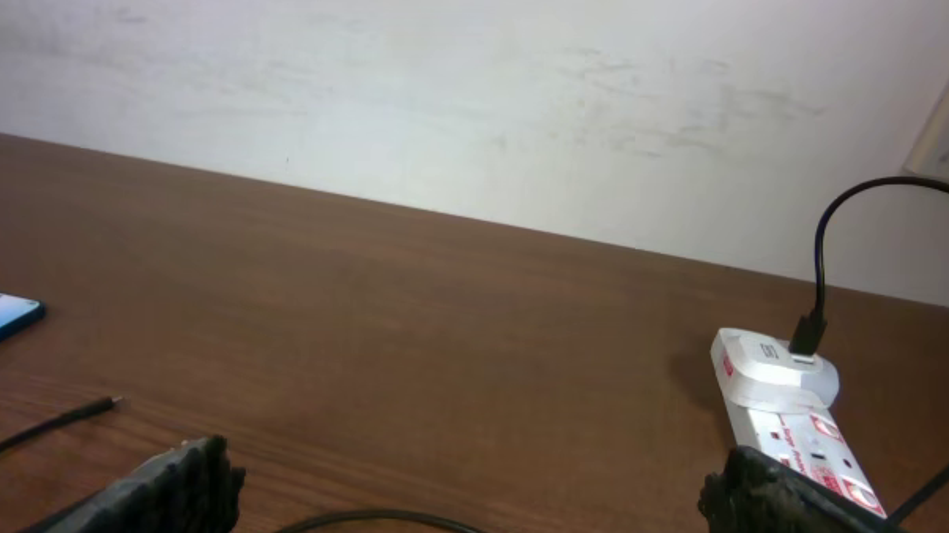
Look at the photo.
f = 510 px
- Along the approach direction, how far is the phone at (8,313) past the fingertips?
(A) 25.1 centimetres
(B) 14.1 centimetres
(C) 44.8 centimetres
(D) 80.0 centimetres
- A
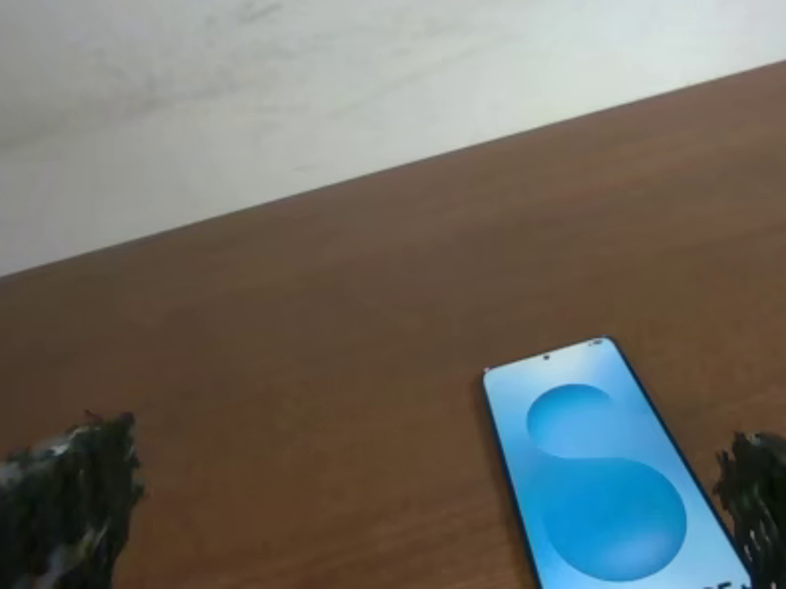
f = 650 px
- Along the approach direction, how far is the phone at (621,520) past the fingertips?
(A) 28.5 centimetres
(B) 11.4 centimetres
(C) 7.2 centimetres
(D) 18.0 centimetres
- B
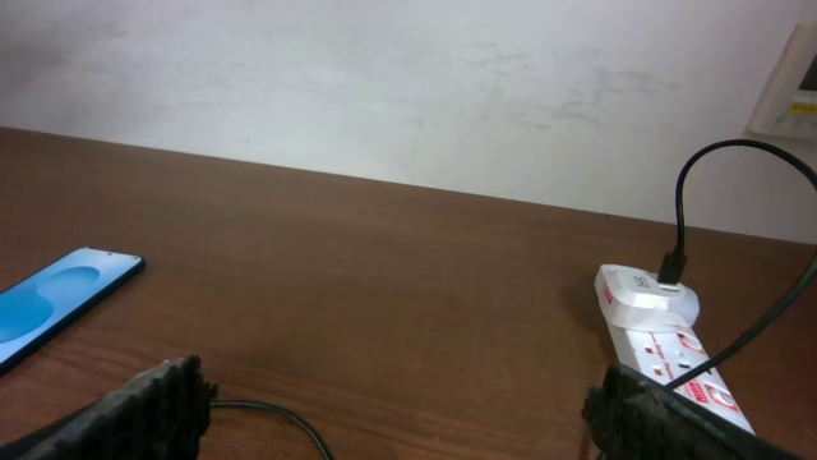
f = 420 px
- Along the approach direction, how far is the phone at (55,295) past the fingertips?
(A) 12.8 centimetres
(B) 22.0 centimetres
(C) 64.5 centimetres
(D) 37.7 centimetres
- B
